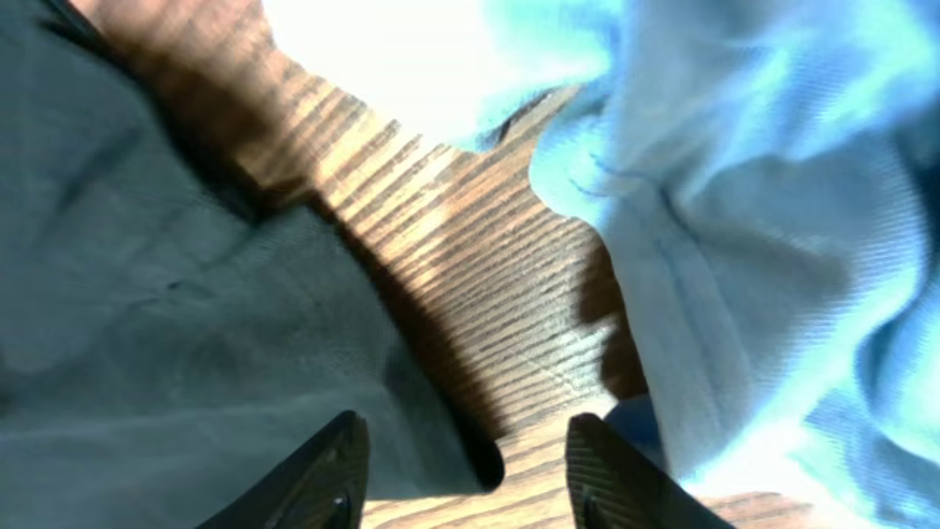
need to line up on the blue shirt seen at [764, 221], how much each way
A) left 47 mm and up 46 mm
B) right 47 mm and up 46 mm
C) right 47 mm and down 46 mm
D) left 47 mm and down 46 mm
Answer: B
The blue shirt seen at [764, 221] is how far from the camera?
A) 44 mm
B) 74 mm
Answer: B
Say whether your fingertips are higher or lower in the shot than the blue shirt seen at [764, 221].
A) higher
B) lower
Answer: B
